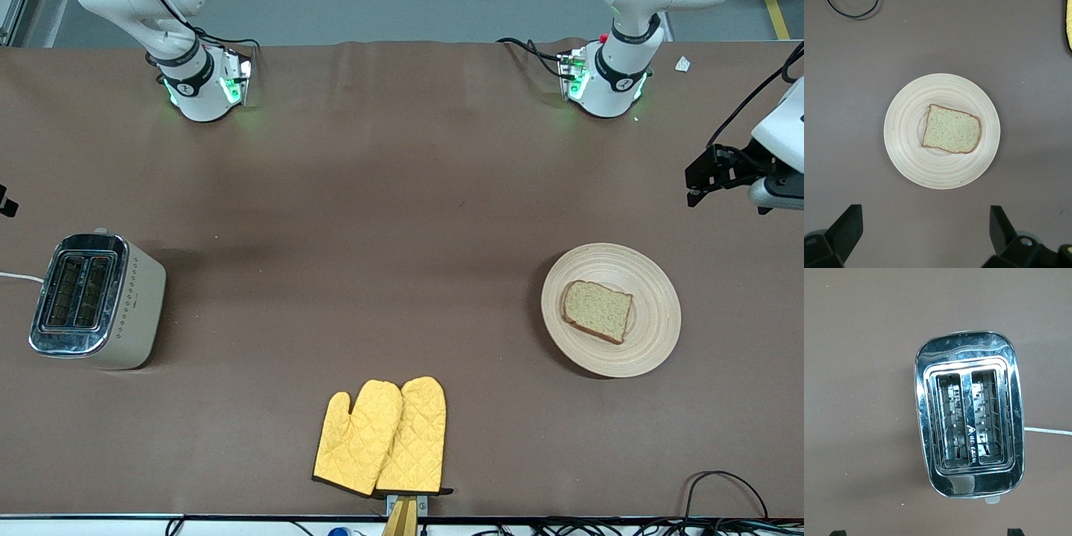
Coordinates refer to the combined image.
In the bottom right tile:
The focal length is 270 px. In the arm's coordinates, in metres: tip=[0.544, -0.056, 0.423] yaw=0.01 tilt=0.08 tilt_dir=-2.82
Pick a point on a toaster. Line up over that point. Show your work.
Toaster: at (969, 421)
Where the gripper would land: (950, 450)
Gap right in the image ≈ 0.029 m
Gap up in the image ≈ 0.045 m
Image right, in the arm's axes = (cos(yaw), sin(yaw)) = (cos(0.01), sin(0.01)) = (1.000, 0.010)
Image up, in the arm's axes = (-sin(yaw), cos(yaw)) = (-0.010, 1.000)
Move = gap right × image right + gap up × image up = 0.029 × (1.000, 0.010) + 0.045 × (-0.010, 1.000) = (0.029, 0.045) m
Goal = tip + move = (0.544, -0.056) + (0.029, 0.045) = (0.573, -0.011) m
Length of the move = √(0.029² + 0.045²) = 0.054 m
Already lined up (within 0.02 m)? 0.054 ≥ 0.02, so no
